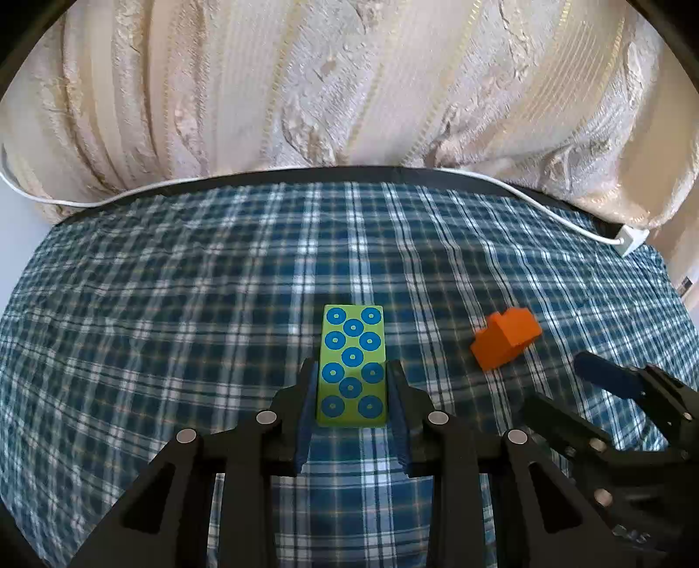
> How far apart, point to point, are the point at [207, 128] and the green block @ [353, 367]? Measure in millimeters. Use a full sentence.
The distance separating the point at [207, 128] and the green block @ [353, 367] is roughly 291 mm.
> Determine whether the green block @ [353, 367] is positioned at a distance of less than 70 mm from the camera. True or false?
False
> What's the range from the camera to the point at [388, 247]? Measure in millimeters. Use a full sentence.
Relative to the camera, the point at [388, 247] sits at a depth of 204 mm.
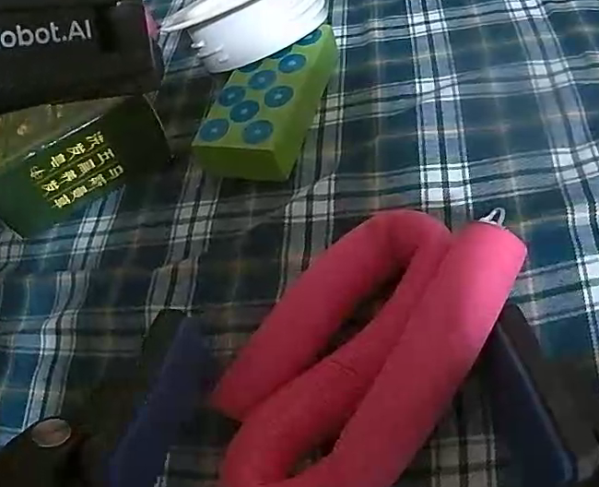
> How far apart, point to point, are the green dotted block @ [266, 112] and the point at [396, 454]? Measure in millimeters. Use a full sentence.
The distance separating the green dotted block @ [266, 112] and the point at [396, 454] is roughly 109 mm.
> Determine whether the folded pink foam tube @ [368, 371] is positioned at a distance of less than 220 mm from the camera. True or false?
True
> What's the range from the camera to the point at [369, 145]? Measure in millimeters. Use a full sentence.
Relative to the camera, the point at [369, 145] sits at a depth of 168 mm.
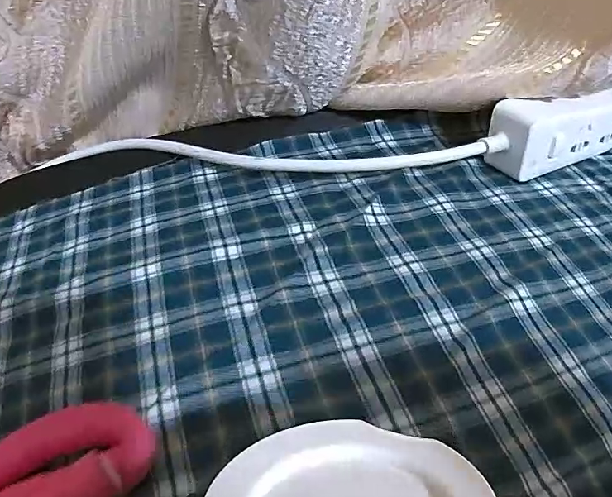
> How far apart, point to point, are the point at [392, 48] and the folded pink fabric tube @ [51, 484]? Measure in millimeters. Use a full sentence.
The distance separating the point at [392, 48] and the folded pink fabric tube @ [51, 484] is roughly 305 mm.
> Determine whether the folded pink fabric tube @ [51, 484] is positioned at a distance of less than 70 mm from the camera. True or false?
False
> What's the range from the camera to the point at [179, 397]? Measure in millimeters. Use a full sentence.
Relative to the camera, the point at [179, 397] sits at a depth of 173 mm.
